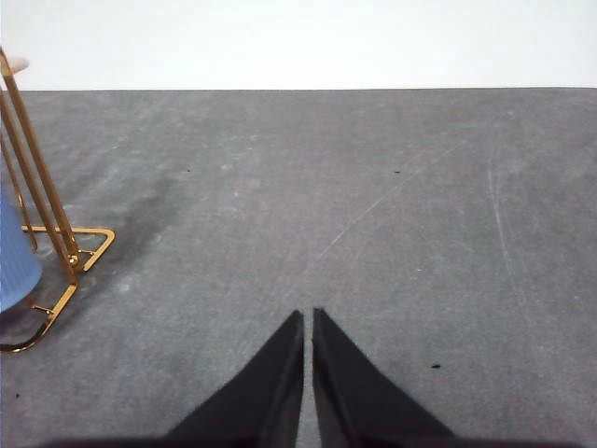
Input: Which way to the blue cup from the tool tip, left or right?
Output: left
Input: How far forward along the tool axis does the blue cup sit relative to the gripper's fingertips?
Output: 0.129 metres
